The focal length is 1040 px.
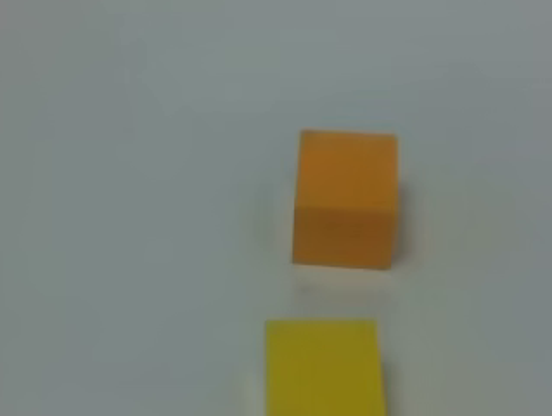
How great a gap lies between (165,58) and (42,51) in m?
0.062

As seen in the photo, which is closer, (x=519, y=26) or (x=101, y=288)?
(x=101, y=288)

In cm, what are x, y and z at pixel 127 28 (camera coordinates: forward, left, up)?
(52.3, 7.5, 9.0)

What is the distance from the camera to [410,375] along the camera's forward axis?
0.394m

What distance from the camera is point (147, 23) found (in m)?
0.525

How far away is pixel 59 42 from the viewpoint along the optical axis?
0.518m

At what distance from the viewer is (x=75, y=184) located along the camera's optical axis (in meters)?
0.457

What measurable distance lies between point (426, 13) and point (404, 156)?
97mm

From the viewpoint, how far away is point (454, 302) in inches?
16.36

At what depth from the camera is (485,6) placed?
528mm

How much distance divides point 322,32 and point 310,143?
0.375 feet

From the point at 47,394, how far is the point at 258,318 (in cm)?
8.7

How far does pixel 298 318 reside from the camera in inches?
16.21

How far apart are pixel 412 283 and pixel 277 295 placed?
0.179 feet

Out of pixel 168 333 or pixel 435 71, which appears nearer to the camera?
pixel 168 333

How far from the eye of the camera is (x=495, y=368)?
39.6 cm

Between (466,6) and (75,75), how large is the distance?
19.7cm

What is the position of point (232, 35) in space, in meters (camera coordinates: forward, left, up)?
(0.518, 0.022, 0.085)

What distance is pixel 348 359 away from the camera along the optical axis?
0.363 m

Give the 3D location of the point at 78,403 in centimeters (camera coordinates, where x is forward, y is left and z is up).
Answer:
(38.7, 7.4, -7.3)

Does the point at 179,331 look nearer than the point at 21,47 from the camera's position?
Yes
